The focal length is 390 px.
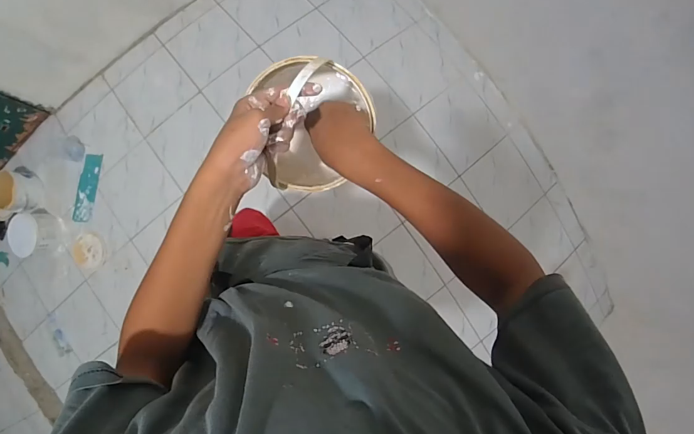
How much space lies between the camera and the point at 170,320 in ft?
1.09

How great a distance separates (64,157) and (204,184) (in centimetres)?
150.5

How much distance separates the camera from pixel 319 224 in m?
1.50

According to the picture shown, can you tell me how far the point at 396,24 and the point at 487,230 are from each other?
1.35 m

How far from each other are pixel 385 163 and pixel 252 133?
5.52 inches

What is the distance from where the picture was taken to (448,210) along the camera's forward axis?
1.247 ft

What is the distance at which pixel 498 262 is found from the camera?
1.185 feet

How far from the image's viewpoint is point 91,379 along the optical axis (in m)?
0.23

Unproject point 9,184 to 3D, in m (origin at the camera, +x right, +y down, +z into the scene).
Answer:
(-1.442, -0.164, 1.194)

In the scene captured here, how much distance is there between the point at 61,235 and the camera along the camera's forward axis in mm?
1355

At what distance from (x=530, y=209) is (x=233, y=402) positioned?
1.56 metres

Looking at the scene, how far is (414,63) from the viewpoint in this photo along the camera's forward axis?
1.45 meters

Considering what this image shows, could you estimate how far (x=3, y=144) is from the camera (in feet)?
4.02

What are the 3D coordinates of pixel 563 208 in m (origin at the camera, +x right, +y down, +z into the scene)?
(0.955, -0.046, 1.497)

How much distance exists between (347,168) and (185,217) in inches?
6.96

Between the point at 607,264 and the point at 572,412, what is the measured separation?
164.7 cm

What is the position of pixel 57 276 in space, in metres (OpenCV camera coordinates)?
(-1.278, 0.264, 1.355)

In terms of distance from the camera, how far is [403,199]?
0.39 meters
